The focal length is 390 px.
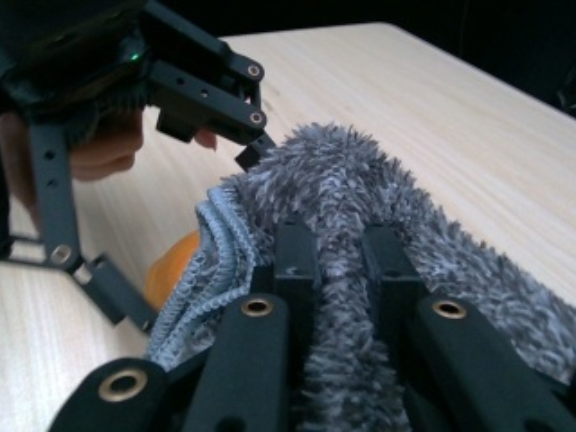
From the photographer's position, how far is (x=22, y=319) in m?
0.211

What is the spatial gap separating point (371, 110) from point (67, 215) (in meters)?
0.359

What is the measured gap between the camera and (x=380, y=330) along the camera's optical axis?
0.075 m

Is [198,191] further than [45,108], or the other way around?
[198,191]

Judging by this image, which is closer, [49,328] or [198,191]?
[49,328]

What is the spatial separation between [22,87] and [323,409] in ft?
0.425

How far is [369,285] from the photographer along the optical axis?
81 mm

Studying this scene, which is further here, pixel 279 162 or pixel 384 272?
pixel 279 162

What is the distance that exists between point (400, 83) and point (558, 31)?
3.575ft

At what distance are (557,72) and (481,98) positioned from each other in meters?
1.073

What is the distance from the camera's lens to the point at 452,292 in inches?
3.58

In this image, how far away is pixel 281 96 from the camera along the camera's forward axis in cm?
43.1

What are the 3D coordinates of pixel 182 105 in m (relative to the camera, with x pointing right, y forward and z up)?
(-0.042, 0.157, 0.044)

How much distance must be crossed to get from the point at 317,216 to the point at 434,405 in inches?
1.90

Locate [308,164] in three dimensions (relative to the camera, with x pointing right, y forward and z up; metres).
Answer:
(0.006, 0.109, 0.014)

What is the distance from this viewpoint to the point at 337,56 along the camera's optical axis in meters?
0.532

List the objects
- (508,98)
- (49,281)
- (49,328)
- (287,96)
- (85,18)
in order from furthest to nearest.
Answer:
(508,98) > (287,96) > (49,281) > (49,328) > (85,18)

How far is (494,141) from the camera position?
40.5 cm

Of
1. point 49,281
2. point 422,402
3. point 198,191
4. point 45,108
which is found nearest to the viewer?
point 422,402

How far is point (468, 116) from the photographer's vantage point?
0.443 m

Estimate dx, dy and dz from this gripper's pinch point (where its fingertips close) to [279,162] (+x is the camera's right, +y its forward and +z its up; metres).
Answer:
(-0.012, 0.000, 0.022)

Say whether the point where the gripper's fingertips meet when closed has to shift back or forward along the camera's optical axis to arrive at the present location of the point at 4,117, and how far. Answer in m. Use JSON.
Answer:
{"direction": "forward", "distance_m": 0.029}

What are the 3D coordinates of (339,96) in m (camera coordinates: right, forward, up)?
(0.059, 0.445, 0.136)

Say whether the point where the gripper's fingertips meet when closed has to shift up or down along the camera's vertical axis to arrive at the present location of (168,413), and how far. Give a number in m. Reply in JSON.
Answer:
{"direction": "down", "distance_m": 0.023}

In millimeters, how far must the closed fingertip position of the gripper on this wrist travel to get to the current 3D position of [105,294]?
75

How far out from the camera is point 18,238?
12.4 cm
